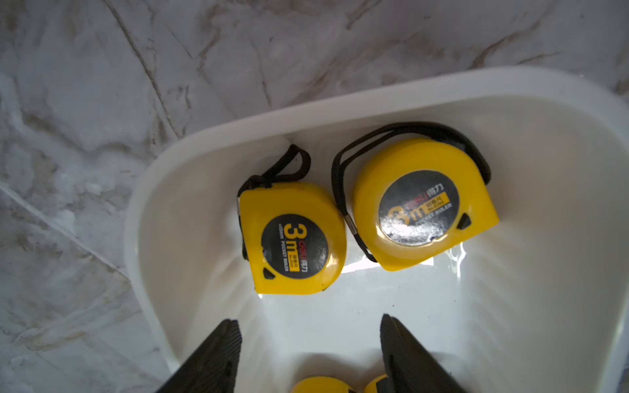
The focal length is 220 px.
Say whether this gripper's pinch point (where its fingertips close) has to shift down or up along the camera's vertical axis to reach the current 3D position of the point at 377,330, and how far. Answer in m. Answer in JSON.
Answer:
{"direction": "down", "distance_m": 0.032}

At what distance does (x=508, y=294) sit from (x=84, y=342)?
32.0 cm

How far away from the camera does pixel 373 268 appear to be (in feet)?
0.461

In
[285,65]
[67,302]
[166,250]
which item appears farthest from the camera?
[67,302]

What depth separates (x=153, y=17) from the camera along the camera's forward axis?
4.38 inches

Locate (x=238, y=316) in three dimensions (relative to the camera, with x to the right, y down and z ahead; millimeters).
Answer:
(-47, 67, 142)

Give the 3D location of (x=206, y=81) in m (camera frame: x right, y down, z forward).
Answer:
(-0.056, -0.062, 0.118)

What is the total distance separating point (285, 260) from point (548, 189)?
108 mm

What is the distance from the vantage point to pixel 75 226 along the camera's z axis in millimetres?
157

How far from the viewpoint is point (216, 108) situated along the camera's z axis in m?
0.122

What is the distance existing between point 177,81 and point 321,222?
0.347 ft

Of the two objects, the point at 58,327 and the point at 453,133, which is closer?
the point at 453,133

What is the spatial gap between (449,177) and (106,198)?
7.97 inches

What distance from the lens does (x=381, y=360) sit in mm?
163

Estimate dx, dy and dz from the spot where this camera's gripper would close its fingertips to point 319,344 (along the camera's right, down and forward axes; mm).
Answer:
(6, 47, 69)

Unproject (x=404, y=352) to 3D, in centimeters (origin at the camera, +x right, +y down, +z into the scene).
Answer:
(3.1, 4.5, 7.2)

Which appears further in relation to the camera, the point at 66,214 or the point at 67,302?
the point at 67,302

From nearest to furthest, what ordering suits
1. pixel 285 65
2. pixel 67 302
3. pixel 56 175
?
pixel 285 65 → pixel 56 175 → pixel 67 302

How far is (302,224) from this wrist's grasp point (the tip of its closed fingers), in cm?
4.3

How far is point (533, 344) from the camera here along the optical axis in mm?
97

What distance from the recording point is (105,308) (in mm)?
180

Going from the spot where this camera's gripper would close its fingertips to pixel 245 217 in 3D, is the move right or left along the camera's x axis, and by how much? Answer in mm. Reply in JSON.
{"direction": "left", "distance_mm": 34}

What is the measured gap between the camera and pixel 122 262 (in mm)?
162

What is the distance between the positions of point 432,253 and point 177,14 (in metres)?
0.167

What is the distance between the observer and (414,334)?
15.3cm

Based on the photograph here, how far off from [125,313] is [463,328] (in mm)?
255

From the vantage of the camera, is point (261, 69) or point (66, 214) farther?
point (66, 214)
